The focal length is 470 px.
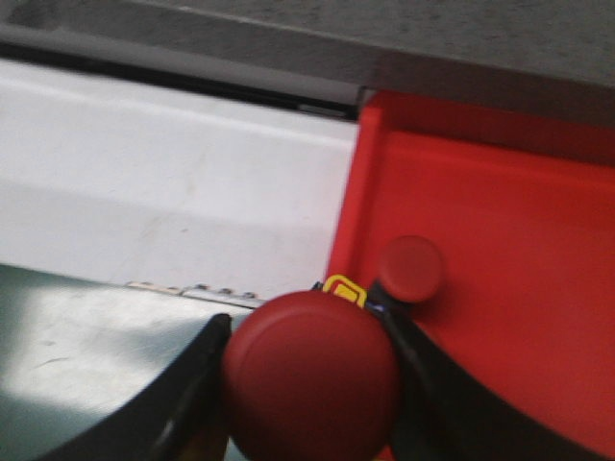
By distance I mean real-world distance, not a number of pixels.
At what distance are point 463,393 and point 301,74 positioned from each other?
315 millimetres

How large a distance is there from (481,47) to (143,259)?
0.872ft

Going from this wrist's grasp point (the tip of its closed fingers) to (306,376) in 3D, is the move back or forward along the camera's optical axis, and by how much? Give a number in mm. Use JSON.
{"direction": "back", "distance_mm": 29}

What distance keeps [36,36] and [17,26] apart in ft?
0.06

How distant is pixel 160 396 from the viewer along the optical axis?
0.08 meters

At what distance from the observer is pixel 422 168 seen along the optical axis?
0.37 metres

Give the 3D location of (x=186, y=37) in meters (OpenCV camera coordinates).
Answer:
(-0.081, -0.125, 0.328)

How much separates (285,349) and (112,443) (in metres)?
0.03

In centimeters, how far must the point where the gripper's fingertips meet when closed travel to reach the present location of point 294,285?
21.7

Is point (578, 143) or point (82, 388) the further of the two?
point (578, 143)

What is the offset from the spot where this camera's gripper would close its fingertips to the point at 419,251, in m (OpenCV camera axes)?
(0.060, -0.014, 0.145)

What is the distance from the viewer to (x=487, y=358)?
1.021ft

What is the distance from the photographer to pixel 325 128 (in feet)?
1.27

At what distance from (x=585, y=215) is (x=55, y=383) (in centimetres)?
38.1

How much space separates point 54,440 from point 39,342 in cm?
6.1

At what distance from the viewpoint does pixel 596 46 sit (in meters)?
0.30

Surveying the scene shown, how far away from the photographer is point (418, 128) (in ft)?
1.24

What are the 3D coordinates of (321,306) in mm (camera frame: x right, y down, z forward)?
(3, 17, 94)

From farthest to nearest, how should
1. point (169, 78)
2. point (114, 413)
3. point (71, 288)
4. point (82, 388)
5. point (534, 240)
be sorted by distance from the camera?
point (169, 78) > point (534, 240) > point (71, 288) > point (82, 388) > point (114, 413)

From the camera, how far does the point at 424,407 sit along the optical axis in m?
0.08

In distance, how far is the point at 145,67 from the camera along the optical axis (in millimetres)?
395

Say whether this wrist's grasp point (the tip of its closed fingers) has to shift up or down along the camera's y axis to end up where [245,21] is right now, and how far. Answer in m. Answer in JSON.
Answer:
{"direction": "up", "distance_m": 0.158}

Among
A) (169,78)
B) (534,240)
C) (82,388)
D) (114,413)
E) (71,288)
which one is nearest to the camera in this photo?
(114,413)

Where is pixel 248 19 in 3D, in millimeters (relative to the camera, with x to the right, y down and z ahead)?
(-36, -128, 304)

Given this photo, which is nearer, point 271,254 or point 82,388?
point 82,388

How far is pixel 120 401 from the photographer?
11.48 inches

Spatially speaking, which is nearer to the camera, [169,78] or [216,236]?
[216,236]
